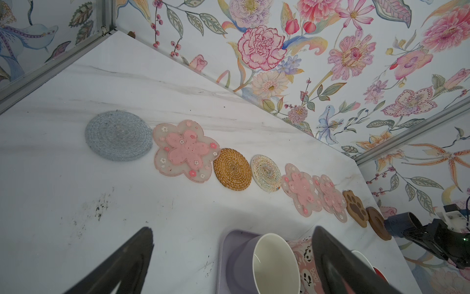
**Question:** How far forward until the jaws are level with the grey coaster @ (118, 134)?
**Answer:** 22.5 cm.

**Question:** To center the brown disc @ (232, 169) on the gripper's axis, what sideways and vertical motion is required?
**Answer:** Right by 0.4 cm and down by 14.7 cm.

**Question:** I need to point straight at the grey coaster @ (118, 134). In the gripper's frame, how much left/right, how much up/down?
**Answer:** Left by 21.1 cm and down by 3.7 cm.

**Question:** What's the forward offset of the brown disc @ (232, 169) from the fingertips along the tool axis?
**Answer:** 27.1 cm.

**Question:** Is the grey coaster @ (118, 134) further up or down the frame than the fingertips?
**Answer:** Up.

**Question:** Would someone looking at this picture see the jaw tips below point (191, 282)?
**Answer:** No.

